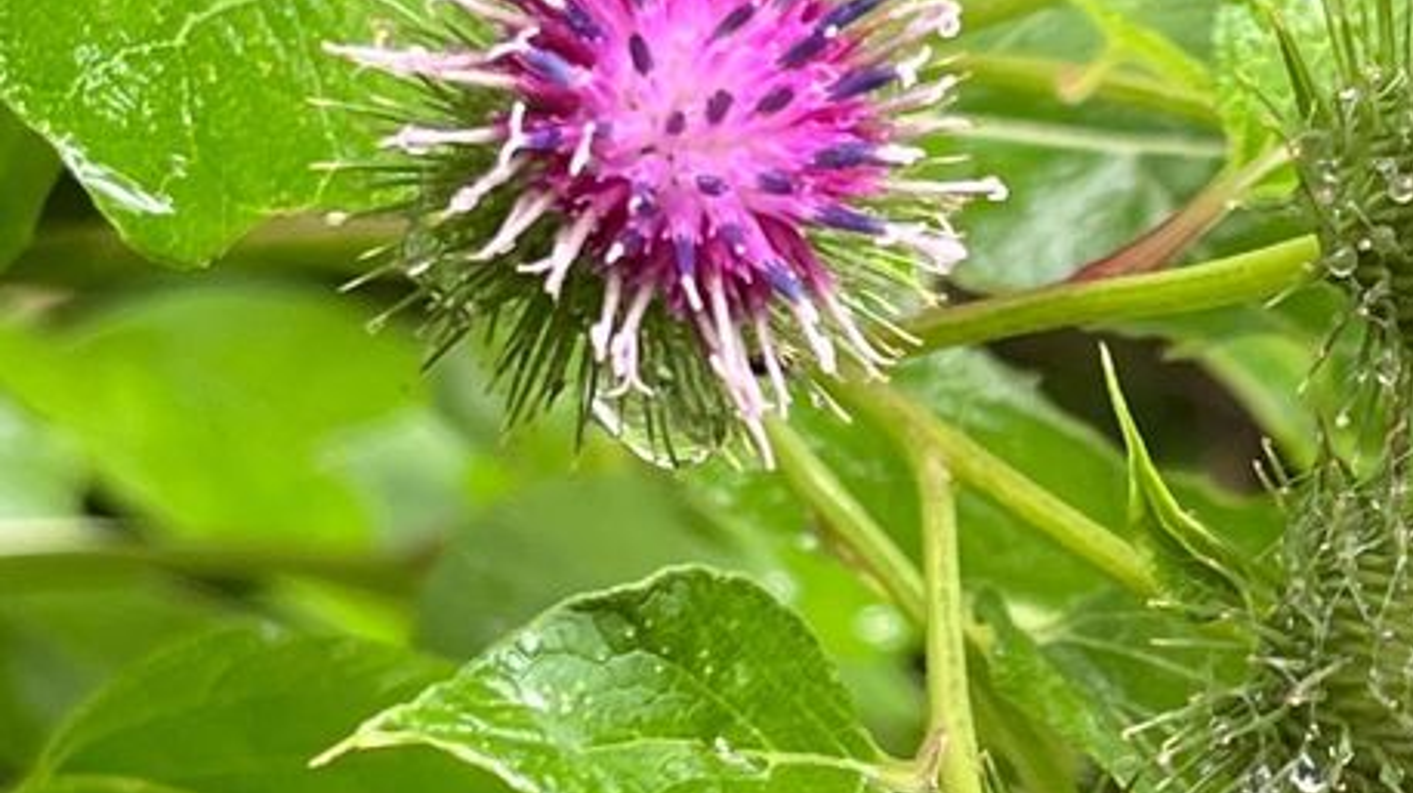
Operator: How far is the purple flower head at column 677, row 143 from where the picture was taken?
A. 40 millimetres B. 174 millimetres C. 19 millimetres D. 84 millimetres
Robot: B.
